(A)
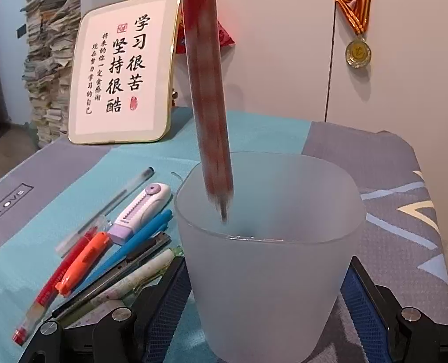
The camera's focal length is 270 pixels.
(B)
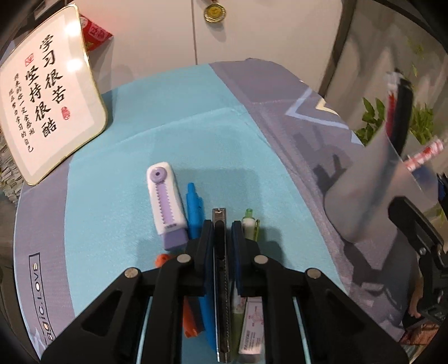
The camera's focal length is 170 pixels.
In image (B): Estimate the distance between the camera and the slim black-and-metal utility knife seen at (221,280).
104 millimetres

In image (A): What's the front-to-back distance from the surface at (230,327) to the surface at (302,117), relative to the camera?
502 millimetres

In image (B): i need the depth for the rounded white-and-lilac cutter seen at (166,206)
128 millimetres

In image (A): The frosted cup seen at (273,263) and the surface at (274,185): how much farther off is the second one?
46 millimetres

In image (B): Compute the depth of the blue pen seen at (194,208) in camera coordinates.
133 millimetres

